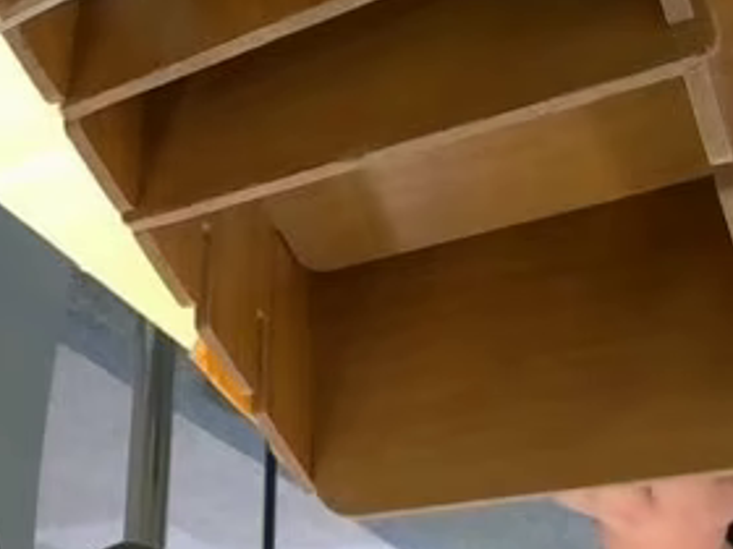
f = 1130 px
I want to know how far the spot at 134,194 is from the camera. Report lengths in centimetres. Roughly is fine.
21
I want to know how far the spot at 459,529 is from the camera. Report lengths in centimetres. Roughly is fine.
356
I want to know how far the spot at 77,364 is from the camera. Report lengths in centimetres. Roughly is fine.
248
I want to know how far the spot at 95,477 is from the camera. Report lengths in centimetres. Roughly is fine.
305
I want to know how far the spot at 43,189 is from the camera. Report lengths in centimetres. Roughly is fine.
38
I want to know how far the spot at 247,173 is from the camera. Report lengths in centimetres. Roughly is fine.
20
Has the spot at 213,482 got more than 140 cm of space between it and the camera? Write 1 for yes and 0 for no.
1
